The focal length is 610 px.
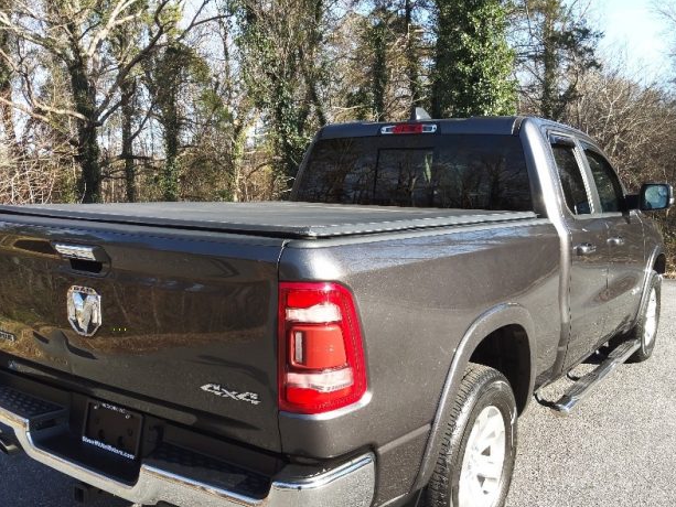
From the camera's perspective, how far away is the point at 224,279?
201cm

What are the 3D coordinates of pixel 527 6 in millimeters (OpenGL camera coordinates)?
(6695, 8730, -21935)

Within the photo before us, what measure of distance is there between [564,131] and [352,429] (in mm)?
2944

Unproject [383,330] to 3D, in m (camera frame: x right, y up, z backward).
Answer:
(0.16, -0.26, -2.10)

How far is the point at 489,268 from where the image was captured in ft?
8.86

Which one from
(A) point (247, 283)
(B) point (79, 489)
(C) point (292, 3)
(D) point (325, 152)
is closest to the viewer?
(A) point (247, 283)

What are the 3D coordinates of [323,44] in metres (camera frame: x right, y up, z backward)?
(-0.44, 6.38, -18.90)

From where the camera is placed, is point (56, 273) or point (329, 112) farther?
point (329, 112)

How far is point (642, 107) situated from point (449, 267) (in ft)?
67.5

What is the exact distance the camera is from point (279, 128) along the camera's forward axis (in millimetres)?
18261

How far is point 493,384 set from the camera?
2723 millimetres

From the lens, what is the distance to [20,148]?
44.5 ft

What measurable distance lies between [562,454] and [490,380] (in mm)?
1459

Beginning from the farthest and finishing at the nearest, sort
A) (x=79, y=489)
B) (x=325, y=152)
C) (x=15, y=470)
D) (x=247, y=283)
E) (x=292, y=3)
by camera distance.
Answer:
(x=292, y=3)
(x=325, y=152)
(x=15, y=470)
(x=79, y=489)
(x=247, y=283)

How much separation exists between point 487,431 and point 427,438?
1.92ft

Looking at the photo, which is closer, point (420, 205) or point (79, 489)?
point (79, 489)

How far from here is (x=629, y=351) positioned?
15.6 ft

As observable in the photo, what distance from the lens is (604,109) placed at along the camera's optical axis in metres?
20.2

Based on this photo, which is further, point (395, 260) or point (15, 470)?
point (15, 470)

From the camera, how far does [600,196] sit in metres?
4.48

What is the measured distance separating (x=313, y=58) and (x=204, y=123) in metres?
7.04

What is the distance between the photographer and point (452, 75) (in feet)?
54.7

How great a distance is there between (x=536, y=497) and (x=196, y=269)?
91.2 inches
